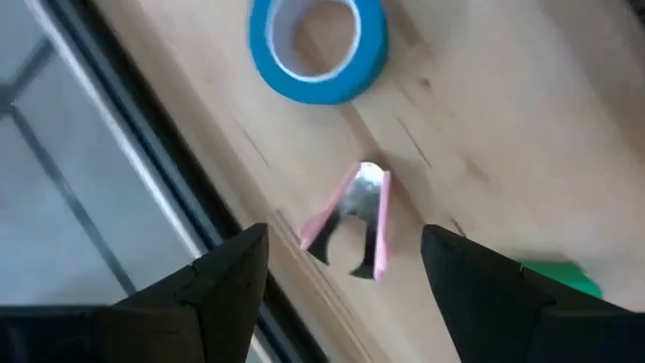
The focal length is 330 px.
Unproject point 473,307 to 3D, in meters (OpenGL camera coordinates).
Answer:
(0.035, -0.029, -0.077)

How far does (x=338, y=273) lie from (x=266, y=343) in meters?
0.057

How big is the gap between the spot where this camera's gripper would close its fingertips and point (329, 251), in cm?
7.3

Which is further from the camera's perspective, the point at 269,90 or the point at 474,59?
the point at 269,90

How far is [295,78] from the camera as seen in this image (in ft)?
0.465

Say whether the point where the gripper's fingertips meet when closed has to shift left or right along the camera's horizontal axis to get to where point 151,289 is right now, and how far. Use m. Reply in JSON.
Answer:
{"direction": "left", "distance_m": 0.044}

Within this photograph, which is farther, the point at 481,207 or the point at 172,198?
the point at 172,198

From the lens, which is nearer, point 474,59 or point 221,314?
point 221,314

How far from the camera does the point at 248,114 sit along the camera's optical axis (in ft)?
0.585

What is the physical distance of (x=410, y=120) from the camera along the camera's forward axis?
0.508 ft

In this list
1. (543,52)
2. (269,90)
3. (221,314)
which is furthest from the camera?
(269,90)

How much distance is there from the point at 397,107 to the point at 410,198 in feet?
0.147

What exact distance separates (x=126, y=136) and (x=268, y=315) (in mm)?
128

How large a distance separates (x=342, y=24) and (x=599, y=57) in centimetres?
10.8

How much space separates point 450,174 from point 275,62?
96mm

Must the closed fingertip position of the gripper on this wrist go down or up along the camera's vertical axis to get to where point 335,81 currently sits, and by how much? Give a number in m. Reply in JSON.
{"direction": "up", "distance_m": 0.062}

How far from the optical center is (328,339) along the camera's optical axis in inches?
7.52

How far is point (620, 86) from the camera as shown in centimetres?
12.9

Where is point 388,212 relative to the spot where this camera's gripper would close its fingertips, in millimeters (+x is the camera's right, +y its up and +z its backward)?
(22, 5, -57)

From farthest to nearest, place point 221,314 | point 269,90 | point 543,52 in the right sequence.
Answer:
point 269,90 > point 543,52 > point 221,314

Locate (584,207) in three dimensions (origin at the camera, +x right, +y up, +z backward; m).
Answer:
(0.113, -0.010, -0.141)

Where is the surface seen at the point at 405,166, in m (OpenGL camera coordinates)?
(0.039, 0.009, -0.160)

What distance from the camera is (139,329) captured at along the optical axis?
40mm

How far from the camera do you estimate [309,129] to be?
0.170 metres

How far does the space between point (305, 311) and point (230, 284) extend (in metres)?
0.136

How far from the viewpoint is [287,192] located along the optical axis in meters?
0.180

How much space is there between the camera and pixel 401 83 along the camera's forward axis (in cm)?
15.3
